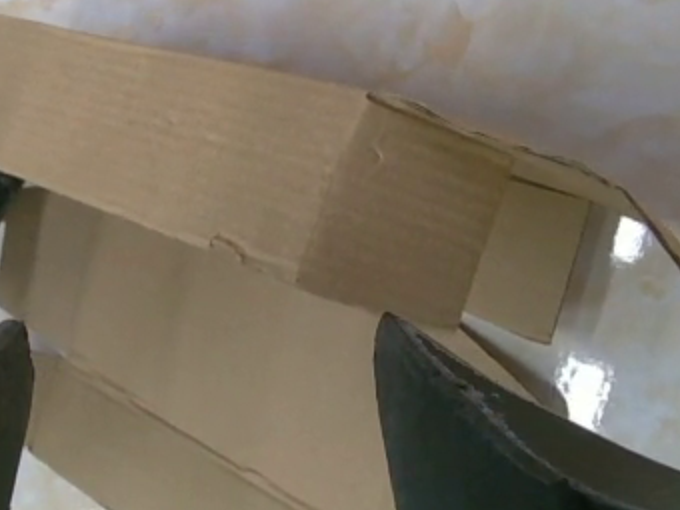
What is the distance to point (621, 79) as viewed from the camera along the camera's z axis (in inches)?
9.56

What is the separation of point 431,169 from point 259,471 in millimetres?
170

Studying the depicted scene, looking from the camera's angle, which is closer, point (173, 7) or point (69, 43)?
point (69, 43)

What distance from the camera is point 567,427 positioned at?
3.94 inches

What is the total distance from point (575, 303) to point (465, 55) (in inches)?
3.43

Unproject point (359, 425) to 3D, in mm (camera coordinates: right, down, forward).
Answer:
(6, 61, 287)

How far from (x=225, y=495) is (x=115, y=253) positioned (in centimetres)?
11.4

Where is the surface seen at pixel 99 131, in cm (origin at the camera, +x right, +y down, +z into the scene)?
(-6.8, -3.5, 21.4)

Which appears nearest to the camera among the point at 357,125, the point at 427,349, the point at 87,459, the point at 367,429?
the point at 427,349

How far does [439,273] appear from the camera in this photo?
0.187 meters

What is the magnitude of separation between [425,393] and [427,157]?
78 millimetres

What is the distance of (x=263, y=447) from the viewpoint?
12.10 inches

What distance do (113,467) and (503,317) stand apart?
0.189 meters

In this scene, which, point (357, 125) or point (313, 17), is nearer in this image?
point (357, 125)

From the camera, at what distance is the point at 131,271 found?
1.110 ft

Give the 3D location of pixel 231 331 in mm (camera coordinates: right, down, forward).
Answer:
(-44, 30, 314)

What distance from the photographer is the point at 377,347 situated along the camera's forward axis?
0.152m

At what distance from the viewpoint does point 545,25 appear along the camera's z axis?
0.829 feet

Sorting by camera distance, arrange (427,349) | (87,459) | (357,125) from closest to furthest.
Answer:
(427,349) → (357,125) → (87,459)

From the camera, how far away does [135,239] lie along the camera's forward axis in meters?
0.335

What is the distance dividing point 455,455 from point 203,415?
9.09 inches

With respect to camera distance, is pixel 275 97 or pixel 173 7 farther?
pixel 173 7

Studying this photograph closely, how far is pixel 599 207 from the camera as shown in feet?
0.810
